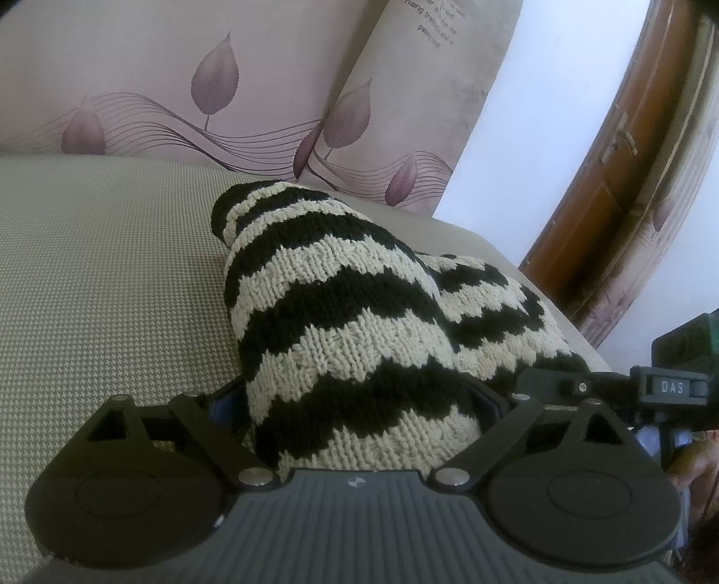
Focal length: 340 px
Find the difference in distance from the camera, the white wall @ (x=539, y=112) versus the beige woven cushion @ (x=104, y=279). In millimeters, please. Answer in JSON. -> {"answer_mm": 314}
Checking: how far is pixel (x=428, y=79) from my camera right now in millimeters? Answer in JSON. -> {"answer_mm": 346}
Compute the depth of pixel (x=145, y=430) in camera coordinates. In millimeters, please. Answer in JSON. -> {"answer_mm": 68}
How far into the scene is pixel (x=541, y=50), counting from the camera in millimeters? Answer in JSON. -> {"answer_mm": 377}
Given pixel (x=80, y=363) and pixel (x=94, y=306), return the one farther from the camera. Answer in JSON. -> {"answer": "pixel (x=94, y=306)"}
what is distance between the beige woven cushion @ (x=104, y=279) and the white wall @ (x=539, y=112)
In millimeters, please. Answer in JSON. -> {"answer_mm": 678}
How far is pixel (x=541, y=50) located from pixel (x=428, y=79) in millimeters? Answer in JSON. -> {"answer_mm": 271}
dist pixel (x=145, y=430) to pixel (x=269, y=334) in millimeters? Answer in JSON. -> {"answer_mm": 50}
